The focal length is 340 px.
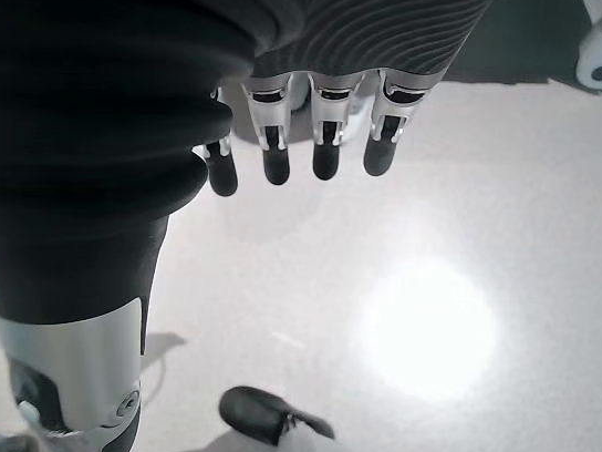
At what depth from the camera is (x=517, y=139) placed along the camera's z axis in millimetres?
670

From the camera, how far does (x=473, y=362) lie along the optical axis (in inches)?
21.82

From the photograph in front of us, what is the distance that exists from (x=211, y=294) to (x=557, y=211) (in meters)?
0.648

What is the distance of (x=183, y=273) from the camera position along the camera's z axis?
2.082 feet

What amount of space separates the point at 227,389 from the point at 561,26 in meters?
1.012

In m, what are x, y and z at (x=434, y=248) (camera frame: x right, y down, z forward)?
(0.242, 0.042, 0.617)

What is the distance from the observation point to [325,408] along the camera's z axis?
0.552m

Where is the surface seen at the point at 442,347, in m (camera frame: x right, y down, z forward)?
(0.234, 0.202, 0.565)

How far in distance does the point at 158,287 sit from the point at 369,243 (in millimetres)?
396

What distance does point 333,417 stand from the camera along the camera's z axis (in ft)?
1.793

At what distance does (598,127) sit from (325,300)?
0.636m

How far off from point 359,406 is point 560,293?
0.390 m

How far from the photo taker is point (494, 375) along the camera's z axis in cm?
54.7

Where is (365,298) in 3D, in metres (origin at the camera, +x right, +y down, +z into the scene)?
(0.115, 0.129, 0.601)

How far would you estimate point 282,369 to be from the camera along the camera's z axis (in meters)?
0.577

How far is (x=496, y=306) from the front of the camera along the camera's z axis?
0.578 metres

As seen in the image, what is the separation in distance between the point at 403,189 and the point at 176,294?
1.529ft

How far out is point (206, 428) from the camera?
0.557 metres
